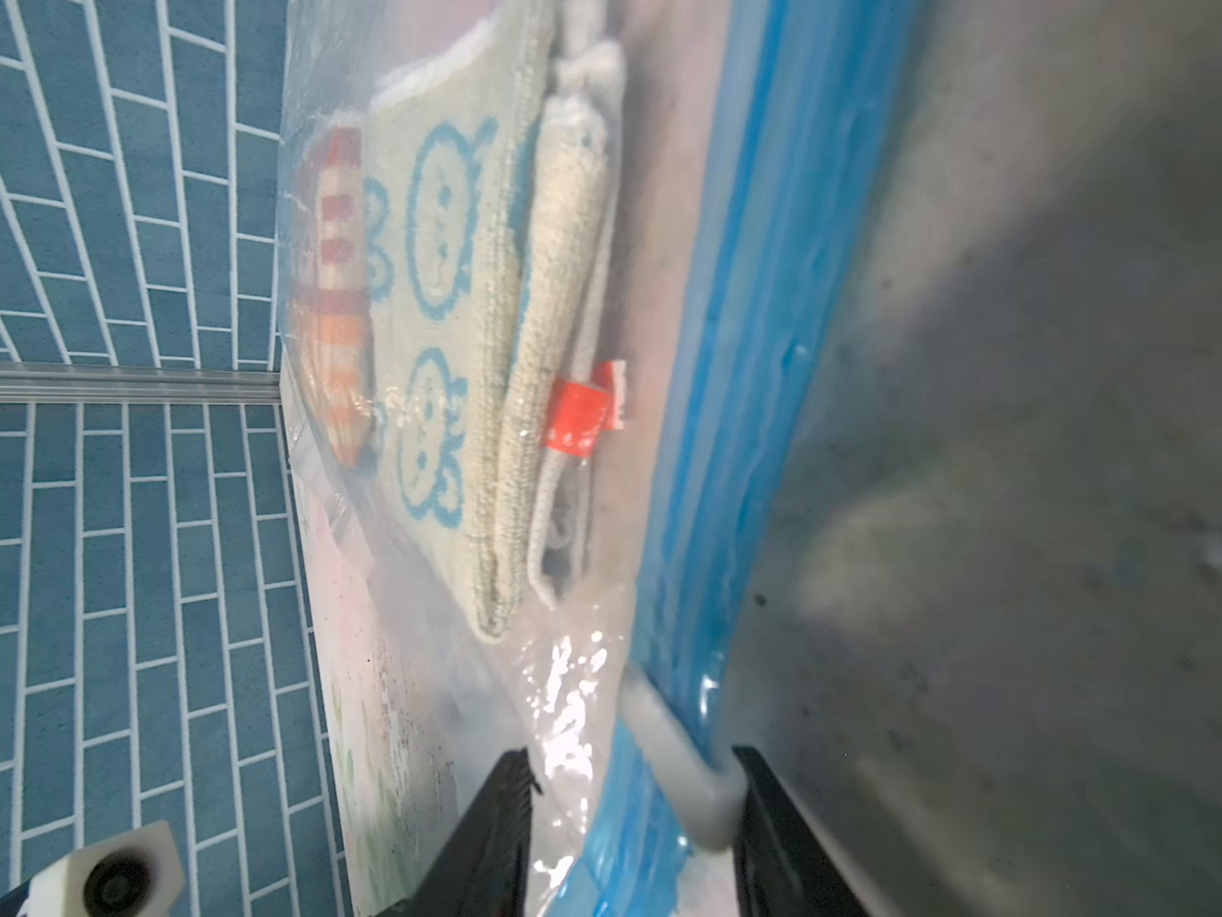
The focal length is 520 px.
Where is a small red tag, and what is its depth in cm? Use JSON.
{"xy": [580, 406], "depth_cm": 12.0}
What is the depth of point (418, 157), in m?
0.166
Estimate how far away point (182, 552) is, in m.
0.633
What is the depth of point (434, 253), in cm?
15.7
